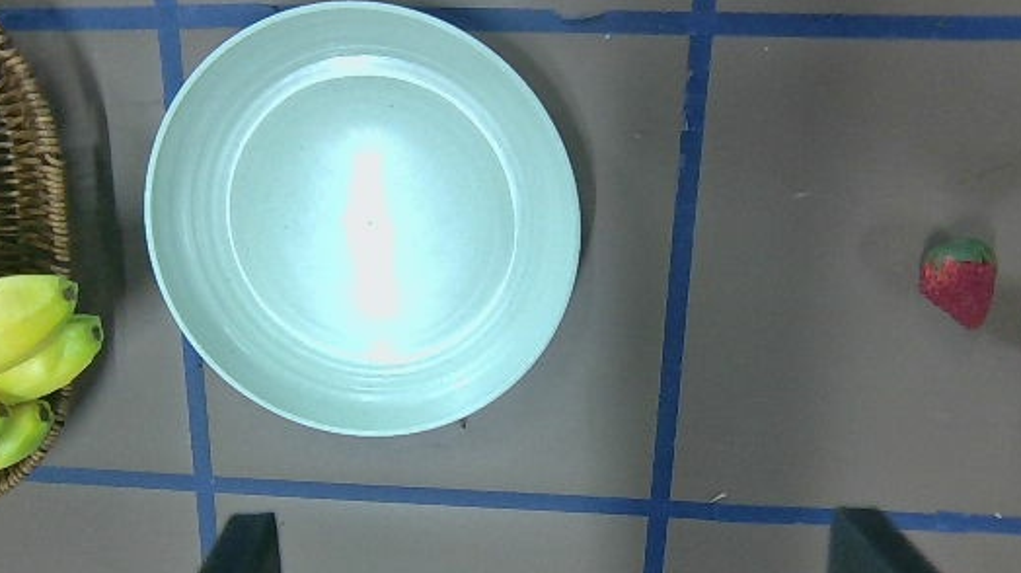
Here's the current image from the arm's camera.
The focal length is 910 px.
[request] Hey, how wide's the plate at 365,203? Roughly is fine.
[reply] 20 cm
[request] What's the camera's distance to the small red strawberry at 959,269? Roughly is fine.
[reply] 39 cm
